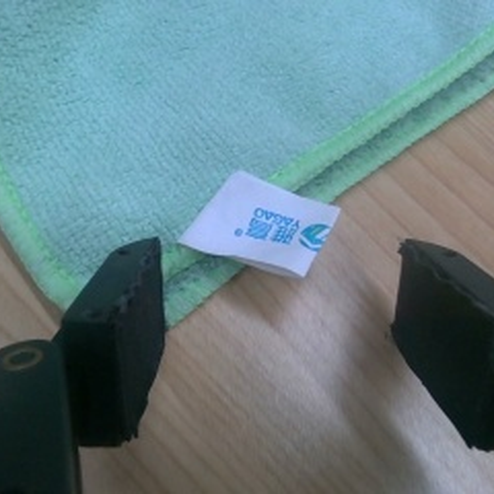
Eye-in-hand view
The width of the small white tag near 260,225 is 0.019 m.
